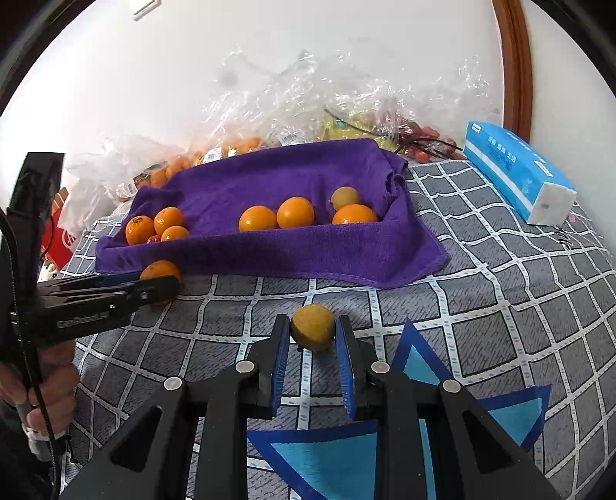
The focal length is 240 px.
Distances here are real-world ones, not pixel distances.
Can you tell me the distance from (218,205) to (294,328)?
229 millimetres

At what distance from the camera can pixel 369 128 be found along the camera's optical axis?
1.031ft

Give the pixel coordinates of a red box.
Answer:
(57, 230)

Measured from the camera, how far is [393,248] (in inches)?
5.84

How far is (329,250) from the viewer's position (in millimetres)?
161

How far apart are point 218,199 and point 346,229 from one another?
0.709 ft

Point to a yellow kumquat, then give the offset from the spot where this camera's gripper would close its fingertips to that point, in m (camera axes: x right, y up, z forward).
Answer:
[313, 327], offset (-0.001, 0.005, -0.019)

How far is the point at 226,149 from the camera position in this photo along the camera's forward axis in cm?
37.5

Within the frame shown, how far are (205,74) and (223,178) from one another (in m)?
0.281

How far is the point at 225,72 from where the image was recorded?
0.996 ft

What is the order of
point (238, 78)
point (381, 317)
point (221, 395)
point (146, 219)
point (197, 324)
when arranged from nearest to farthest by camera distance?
point (221, 395)
point (381, 317)
point (197, 324)
point (146, 219)
point (238, 78)

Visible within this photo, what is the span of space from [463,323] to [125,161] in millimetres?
521

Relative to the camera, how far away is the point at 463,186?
0.733 feet

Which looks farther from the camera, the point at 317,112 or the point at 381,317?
the point at 317,112

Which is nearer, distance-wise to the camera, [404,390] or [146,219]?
[404,390]

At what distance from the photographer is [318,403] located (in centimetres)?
10.9

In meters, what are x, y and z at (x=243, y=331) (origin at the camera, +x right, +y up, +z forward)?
(-0.047, -0.047, 0.151)

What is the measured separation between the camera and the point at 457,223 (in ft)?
0.631

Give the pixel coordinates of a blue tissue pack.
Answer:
(516, 169)

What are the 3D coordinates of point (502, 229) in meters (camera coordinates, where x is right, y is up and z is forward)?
(0.173, 0.030, 0.164)
